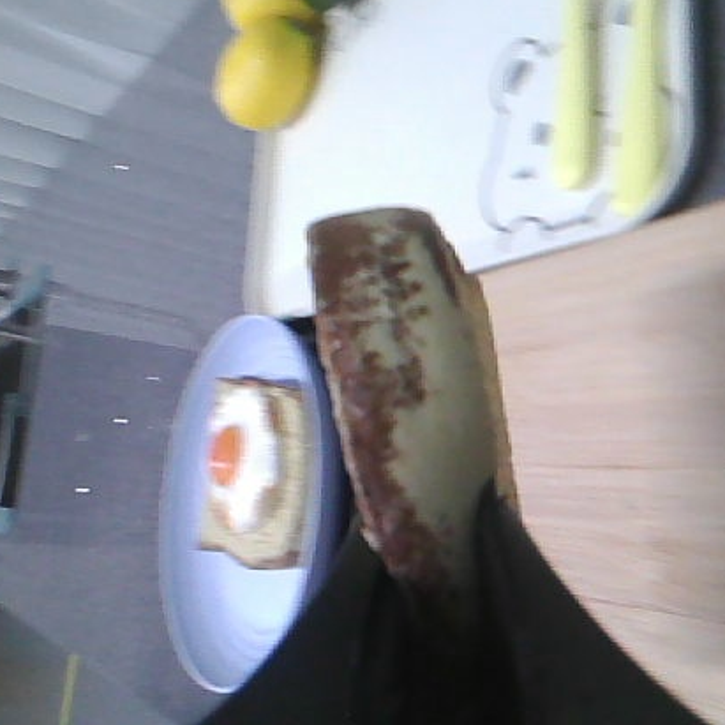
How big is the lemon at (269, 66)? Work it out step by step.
True size ≈ 7.7 cm
Edge pixels: (241, 124), (292, 21)
Apparent size = sqrt((292 - 241)^2 + (124 - 21)^2) = 115 px
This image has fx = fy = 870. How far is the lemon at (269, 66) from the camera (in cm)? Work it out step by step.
Depth = focal length * true size / apparent size = 870 * 7.7 / 115 = 58.3 cm
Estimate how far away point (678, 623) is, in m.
0.275
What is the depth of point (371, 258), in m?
0.108
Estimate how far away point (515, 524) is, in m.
0.103
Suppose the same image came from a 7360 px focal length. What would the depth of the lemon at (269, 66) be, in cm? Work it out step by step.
Depth = focal length * true size / apparent size = 7360 * 7.7 / 115 = 492.8 cm
